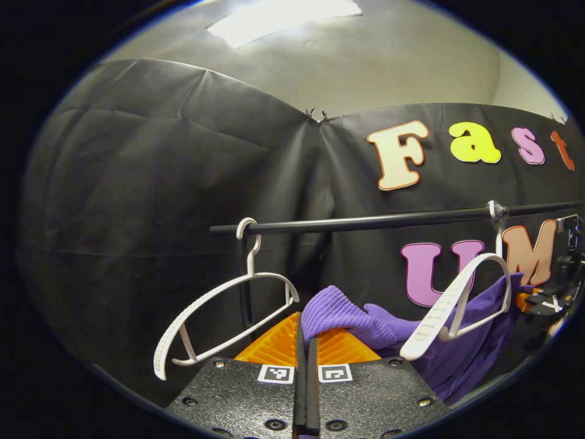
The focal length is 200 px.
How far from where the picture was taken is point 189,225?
39.8 centimetres

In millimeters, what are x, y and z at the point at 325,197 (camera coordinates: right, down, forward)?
(133, -102, 789)

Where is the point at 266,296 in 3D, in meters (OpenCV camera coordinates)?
(-0.078, 0.249, 0.514)

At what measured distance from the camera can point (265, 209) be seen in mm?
579

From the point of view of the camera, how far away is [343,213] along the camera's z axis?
30.14 inches

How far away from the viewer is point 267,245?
21.86 inches

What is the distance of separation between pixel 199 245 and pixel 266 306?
273 mm

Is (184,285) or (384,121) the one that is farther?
(384,121)

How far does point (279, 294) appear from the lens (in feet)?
1.784

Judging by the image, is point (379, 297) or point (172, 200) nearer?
point (172, 200)

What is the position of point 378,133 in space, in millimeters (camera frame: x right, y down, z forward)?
(370, -434, 725)

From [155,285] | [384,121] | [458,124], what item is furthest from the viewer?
[384,121]

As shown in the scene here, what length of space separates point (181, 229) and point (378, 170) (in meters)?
0.713

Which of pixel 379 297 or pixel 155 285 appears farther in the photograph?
pixel 379 297

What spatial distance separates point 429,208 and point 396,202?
0.417 ft

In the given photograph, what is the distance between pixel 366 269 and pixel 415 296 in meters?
0.219

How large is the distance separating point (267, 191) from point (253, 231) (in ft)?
1.211

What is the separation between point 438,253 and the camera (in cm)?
50.0

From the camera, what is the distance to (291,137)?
742 millimetres

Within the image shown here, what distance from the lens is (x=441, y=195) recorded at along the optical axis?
52.2cm

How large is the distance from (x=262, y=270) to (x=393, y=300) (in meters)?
0.463

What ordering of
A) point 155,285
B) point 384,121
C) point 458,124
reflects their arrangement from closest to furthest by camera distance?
point 155,285 < point 458,124 < point 384,121

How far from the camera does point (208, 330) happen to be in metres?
0.389
